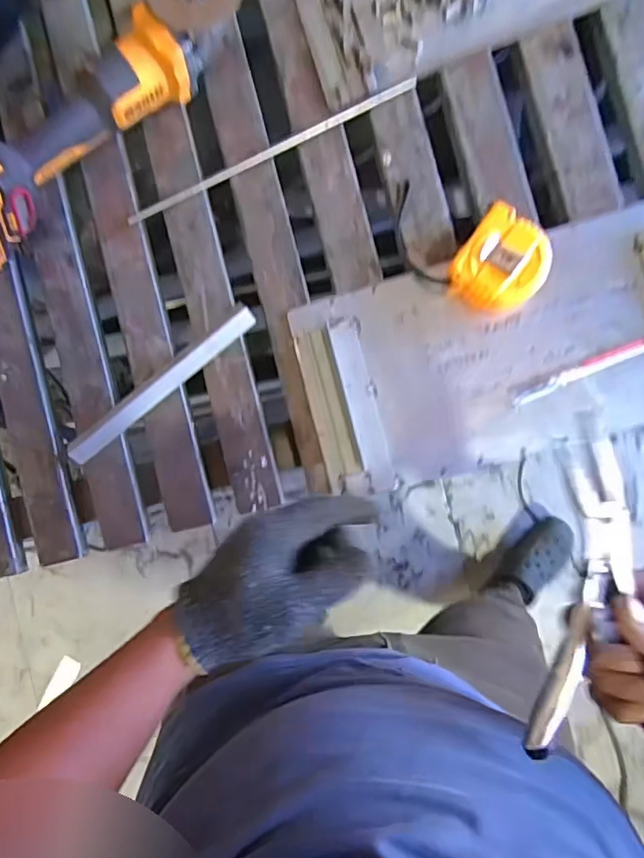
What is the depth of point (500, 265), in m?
0.49
